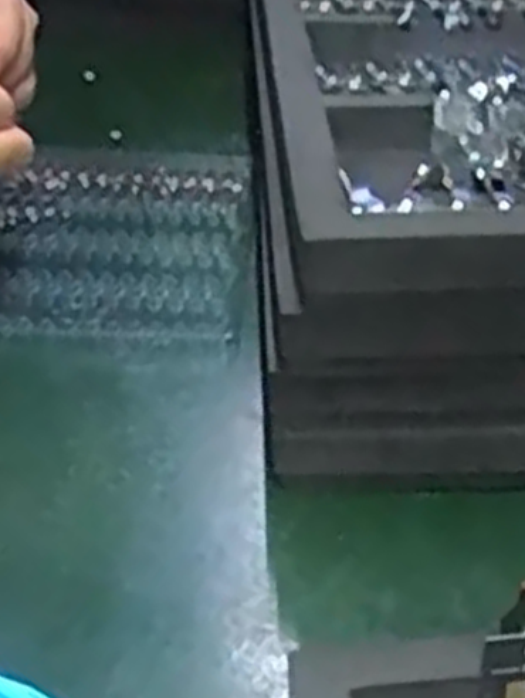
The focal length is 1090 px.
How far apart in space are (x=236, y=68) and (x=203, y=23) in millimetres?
39

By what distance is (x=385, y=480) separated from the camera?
47.5cm

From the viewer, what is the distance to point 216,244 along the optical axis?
2.176 ft

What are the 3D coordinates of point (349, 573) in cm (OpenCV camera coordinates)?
(3.5, 9.2, 43.6)

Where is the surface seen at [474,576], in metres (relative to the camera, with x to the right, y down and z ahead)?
(0.087, 0.093, 0.435)

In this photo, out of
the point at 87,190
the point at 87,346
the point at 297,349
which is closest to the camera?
the point at 297,349

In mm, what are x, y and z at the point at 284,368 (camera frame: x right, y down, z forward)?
(9, 8, 456)

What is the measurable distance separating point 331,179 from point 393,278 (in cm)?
5.1

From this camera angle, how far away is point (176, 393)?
544 millimetres

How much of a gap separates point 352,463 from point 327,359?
5.3 cm

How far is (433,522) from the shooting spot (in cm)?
46.1

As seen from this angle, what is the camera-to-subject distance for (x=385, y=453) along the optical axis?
1.551 ft

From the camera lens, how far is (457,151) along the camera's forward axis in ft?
1.696

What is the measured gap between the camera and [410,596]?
42.7cm

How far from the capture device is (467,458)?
1.554 ft

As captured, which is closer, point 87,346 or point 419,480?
point 419,480

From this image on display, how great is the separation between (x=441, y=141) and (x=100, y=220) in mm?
248

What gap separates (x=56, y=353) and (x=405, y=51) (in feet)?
0.815

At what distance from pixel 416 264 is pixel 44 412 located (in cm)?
21.6

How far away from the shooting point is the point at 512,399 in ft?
1.515

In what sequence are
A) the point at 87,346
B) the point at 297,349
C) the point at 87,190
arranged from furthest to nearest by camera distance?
the point at 87,190 > the point at 87,346 > the point at 297,349

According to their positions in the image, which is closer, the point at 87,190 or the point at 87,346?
the point at 87,346
